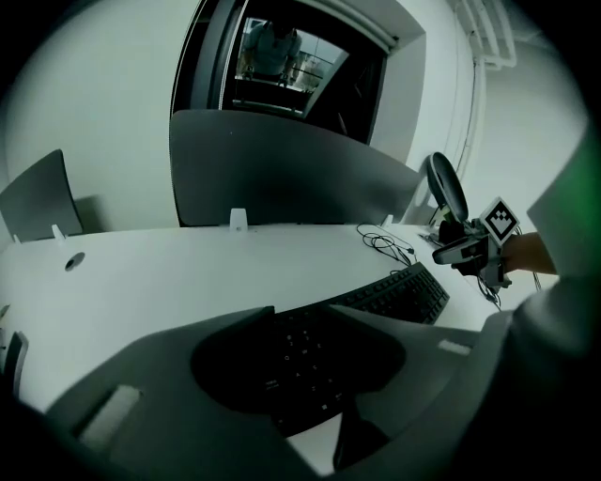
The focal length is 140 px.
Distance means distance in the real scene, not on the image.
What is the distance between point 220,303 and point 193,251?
0.456ft

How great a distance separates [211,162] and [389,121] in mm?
793

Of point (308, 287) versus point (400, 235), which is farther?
point (400, 235)

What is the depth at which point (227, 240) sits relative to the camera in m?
0.30

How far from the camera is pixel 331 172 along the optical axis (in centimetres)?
33.2

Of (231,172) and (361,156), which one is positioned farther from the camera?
(361,156)

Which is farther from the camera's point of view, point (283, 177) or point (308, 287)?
point (283, 177)

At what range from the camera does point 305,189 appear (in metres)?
0.34

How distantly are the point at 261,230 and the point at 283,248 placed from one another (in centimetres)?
8.6

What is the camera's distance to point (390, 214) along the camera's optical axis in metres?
0.52

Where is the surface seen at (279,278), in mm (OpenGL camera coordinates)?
(-32, -71, -238)

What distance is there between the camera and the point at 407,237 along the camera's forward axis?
520 millimetres

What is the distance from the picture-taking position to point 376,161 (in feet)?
1.15

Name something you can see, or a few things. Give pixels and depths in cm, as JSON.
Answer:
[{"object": "keyboard", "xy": [385, 300], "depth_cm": 19.8}]

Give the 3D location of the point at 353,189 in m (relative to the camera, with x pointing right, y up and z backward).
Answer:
(0.163, 0.140, -0.386)

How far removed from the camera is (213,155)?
0.738 feet

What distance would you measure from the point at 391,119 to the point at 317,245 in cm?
73.1

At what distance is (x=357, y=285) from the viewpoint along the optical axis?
0.836ft
